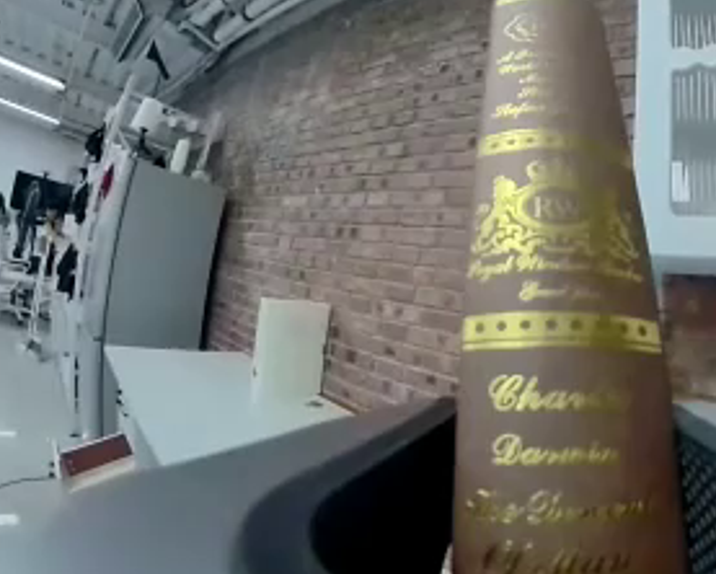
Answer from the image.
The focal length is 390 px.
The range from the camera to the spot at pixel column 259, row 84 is 93.9 in.
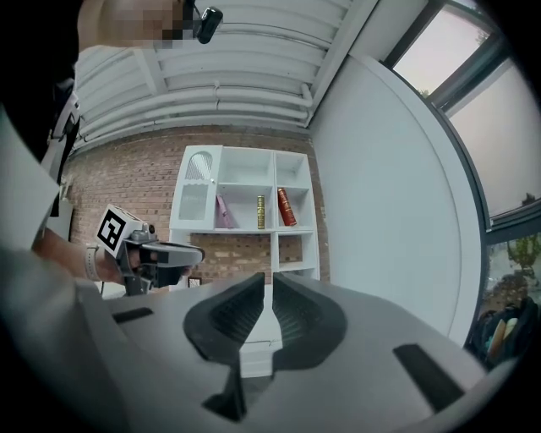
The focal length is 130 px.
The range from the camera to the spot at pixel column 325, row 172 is 50.5 in.
